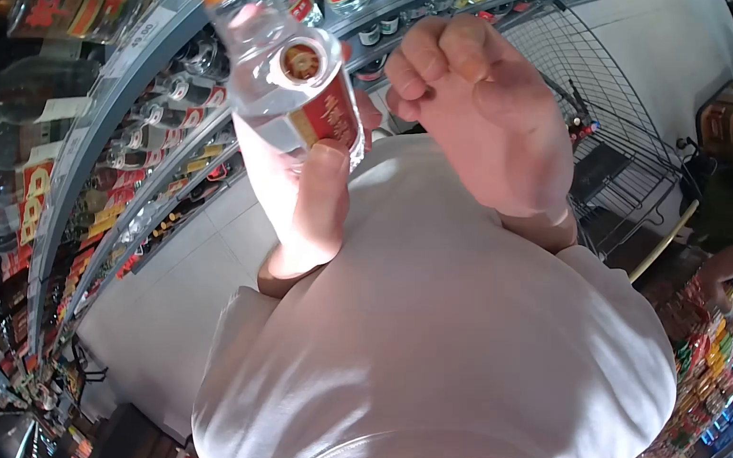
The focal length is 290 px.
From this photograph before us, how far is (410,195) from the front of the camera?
353 millimetres

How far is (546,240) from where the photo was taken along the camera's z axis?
273 millimetres

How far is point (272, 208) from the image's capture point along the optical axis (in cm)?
17.9

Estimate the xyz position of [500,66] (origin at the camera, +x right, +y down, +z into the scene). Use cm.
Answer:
(6.7, -8.3, 12.1)

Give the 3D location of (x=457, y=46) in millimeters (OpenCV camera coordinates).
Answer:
(39, -79, 105)

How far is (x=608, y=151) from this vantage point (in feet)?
2.409

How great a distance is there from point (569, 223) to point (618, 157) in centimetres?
77.5

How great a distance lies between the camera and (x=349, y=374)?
0.607 feet

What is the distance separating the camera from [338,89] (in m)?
0.115

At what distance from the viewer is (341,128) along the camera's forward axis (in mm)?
134

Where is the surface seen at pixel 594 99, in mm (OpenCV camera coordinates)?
(809, -462, 732)

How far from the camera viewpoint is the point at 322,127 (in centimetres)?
12.2

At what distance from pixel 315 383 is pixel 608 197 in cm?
93.0

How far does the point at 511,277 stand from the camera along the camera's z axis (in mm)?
221
